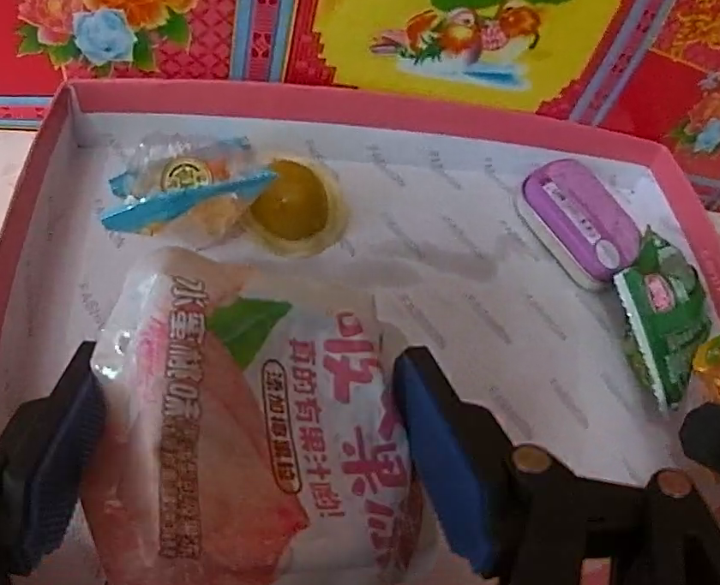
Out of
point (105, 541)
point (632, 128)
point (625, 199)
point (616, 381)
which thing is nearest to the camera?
point (105, 541)

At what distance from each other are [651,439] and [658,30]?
0.16 metres

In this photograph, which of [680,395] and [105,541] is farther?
[680,395]

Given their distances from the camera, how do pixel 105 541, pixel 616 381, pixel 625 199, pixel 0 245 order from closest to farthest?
pixel 105 541
pixel 0 245
pixel 616 381
pixel 625 199

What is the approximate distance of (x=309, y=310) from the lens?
109 millimetres

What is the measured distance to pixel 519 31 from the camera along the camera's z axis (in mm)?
171

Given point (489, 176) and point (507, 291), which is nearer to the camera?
point (507, 291)

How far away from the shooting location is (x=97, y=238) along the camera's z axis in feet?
0.52

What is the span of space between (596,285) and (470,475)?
0.469ft

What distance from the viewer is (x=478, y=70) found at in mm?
187

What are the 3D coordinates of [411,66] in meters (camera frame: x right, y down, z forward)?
(0.021, -0.082, 0.181)

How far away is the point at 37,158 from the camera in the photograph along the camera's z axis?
0.447 ft

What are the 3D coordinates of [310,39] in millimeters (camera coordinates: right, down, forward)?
(-15, -87, 166)

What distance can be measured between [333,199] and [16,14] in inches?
5.24

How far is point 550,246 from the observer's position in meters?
0.21

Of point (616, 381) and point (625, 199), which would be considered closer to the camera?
point (616, 381)

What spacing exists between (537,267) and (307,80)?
117 millimetres

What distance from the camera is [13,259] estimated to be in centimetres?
12.4

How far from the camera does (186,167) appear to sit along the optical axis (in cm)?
13.9

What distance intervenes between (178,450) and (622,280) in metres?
0.16

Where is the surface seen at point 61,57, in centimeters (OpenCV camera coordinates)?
(-10.5, -8.3, 15.2)

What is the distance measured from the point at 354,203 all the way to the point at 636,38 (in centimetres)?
13.8

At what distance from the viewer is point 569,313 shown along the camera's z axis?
198 millimetres
